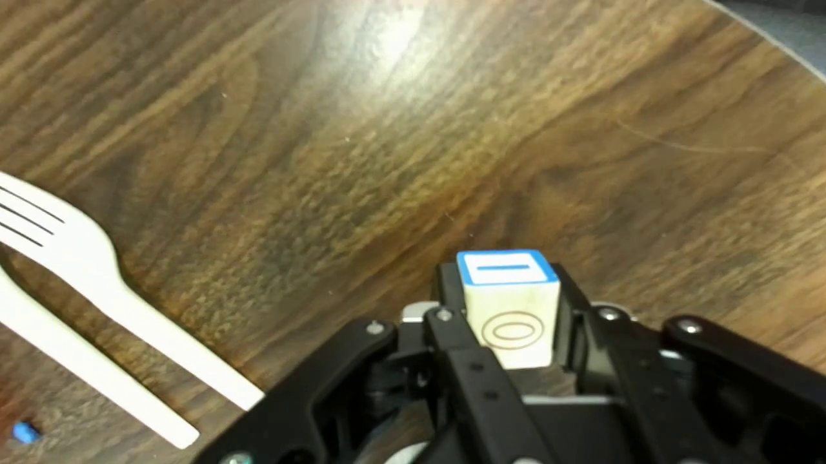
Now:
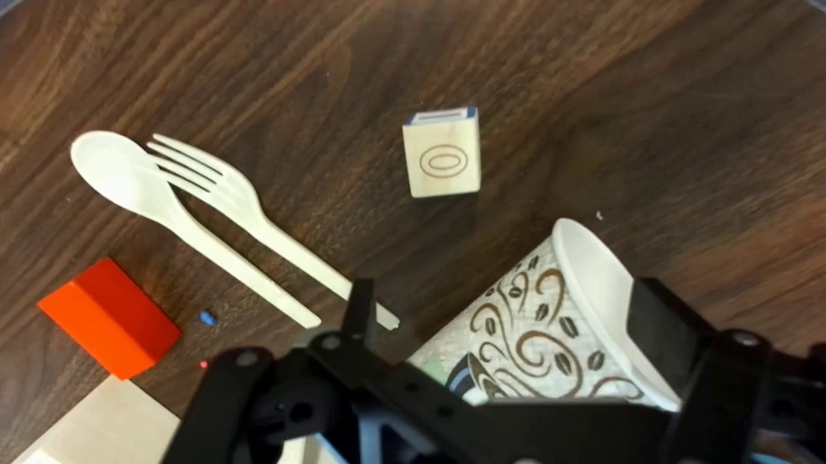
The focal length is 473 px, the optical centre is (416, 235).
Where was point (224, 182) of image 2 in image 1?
[67, 233]
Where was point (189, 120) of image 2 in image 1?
[23, 146]
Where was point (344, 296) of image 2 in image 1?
[236, 399]
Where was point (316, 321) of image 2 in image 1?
[193, 434]
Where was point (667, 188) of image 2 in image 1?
[643, 257]
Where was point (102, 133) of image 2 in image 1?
out of view
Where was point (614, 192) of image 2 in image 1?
[582, 260]
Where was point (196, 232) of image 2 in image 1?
[20, 305]
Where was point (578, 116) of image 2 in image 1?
[539, 166]
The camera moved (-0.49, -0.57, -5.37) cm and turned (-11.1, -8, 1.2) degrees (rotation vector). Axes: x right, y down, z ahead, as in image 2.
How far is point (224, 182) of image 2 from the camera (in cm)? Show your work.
In image 1: (67, 233)
Lens distortion: small
Without the rotation = (67, 233) rotated by (11.1, 8, -1.2) degrees = (154, 150)
Disparity in x = 154 - 224 = -70 px
Pixels from centre = 154 - 416 = -262 px
Depth = (focal length × move right - pixels from centre × move ahead) / disparity = (473 × (-0.49) - (-262) × (-5.37)) / (-70) = (-231.77 - 1406.94) / (-70) = -1638.71 / (-70) = 23.4 cm
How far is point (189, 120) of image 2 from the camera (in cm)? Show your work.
In image 1: (23, 146)
Lens distortion: small
Without the rotation = (23, 146) rotated by (11.1, 8, -1.2) degrees = (105, 68)
Disparity in x = 105 - 189 = -84 px
Pixels from centre = 105 - 416 = -311 px
Depth = (focal length × move right - pixels from centre × move ahead) / disparity = (473 × (-0.49) - (-311) × (-5.37)) / (-84) = (-231.77 - 1670.07) / (-84) = -1901.84 / (-84) = 22.6 cm
